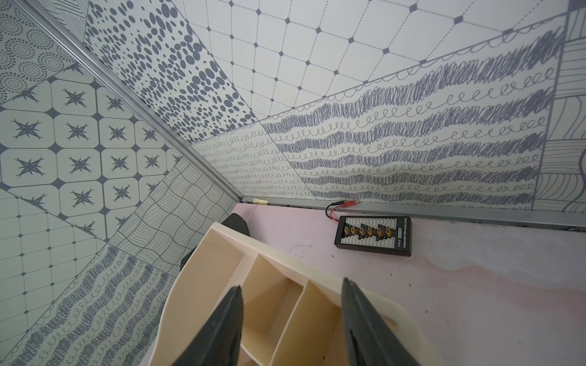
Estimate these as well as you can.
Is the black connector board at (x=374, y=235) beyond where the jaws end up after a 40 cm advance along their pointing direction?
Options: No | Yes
No
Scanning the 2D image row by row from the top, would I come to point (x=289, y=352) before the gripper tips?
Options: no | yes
no
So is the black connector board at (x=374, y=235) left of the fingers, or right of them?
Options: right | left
right
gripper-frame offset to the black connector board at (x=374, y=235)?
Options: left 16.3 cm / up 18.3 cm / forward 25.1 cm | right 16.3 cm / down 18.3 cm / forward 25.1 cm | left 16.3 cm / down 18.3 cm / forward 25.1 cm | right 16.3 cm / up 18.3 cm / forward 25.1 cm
right 16.3 cm / down 18.3 cm / forward 25.1 cm
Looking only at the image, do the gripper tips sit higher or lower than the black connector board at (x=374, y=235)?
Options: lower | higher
lower
